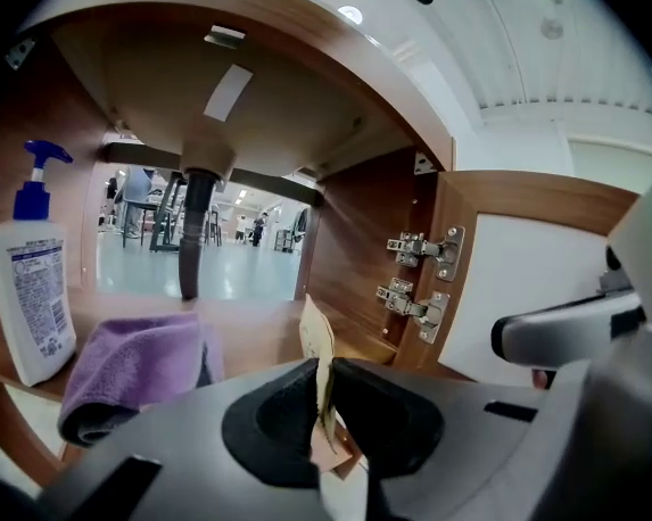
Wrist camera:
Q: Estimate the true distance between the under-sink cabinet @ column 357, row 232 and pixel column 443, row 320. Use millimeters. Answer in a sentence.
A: Between the under-sink cabinet @ column 357, row 232 and pixel column 443, row 320, the distance is 216 millimeters.
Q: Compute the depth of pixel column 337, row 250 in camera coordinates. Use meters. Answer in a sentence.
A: Looking through the camera, pixel column 337, row 250 is about 0.375 meters away.
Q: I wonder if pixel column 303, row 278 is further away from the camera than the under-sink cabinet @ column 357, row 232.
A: Yes.
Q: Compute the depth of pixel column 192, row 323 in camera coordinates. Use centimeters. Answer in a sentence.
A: The estimated depth of pixel column 192, row 323 from the camera is 12.2 centimeters.
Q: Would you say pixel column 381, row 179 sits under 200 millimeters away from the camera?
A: No.
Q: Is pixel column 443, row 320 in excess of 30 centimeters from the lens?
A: No.
